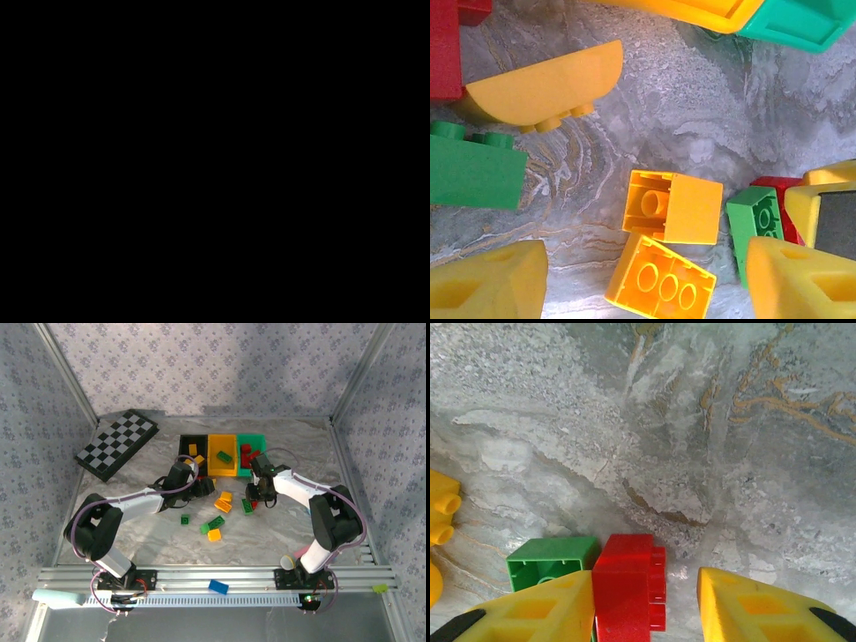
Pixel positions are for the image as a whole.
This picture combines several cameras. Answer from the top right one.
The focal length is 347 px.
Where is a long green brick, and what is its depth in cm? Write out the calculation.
Pixel: (437, 162)
Endpoints: (435, 203), (442, 121)
Apparent span = √((442 − 435)² + (203 − 121)²) = 82 px
True span ≈ 2.4 cm
Depth = focal length × true span / apparent span = 347 × 2.4 / 82 = 10.2 cm
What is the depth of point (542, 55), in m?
0.15
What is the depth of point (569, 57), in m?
0.13
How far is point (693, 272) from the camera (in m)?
0.18
